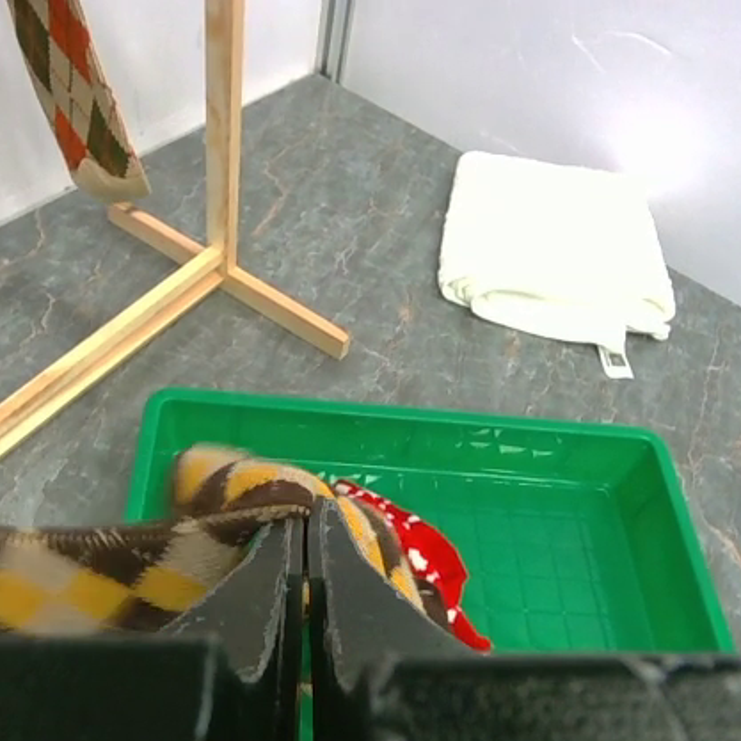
[request] Which side of the image centre has room free of the white cloth at pixel [548, 249], left or right?
[reply] left
[request] If the left half of the photo were blacked out, could you still see the part of the green tray at pixel [564, 516]?
[reply] yes
